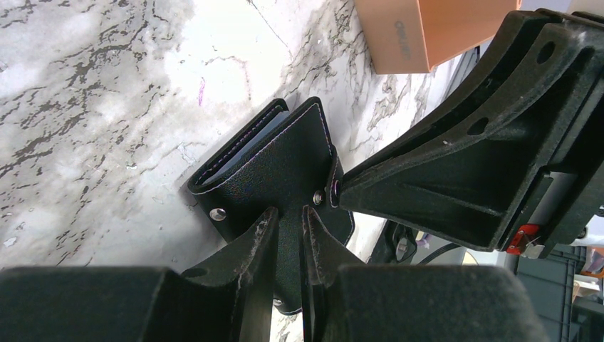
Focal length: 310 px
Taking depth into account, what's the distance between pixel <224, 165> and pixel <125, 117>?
4.4 cm
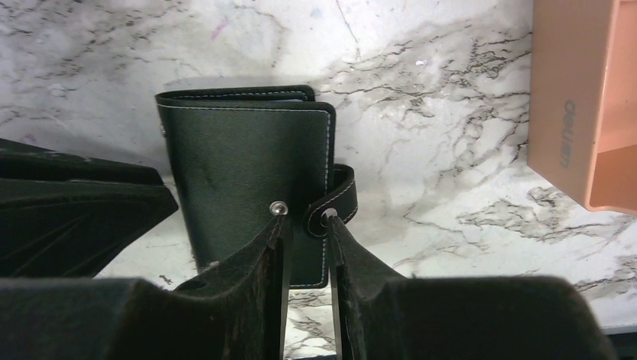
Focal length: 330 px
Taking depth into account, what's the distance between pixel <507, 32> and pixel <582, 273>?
17.2 cm
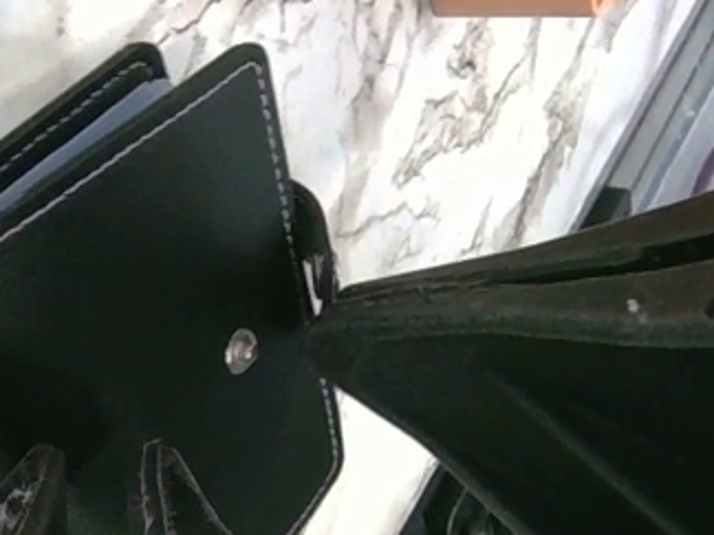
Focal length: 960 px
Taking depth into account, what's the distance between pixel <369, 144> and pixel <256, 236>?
8.8 cm
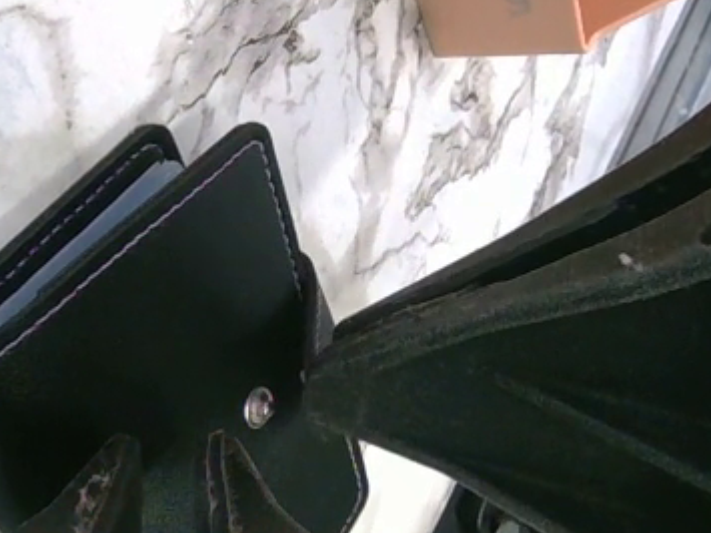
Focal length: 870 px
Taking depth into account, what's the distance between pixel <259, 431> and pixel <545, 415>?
6.0 cm
